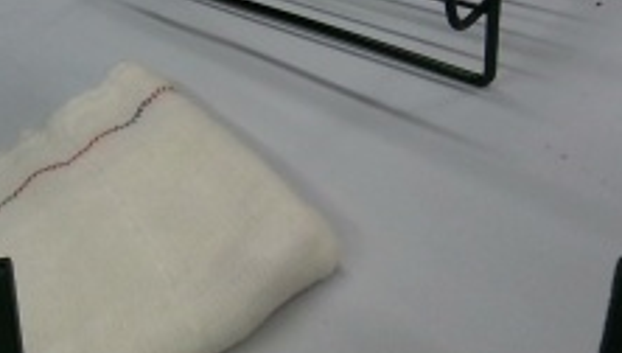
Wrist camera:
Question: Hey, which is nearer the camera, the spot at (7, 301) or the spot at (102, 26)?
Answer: The spot at (7, 301).

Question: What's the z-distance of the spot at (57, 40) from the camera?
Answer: About 0.32 meters.

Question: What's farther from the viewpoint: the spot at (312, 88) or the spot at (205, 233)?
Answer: The spot at (312, 88).

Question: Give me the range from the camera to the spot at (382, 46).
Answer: About 0.26 meters.

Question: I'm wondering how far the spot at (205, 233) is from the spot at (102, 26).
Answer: About 0.18 meters.

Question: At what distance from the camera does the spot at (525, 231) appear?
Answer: About 0.19 meters.

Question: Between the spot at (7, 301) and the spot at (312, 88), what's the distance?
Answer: About 0.18 meters.

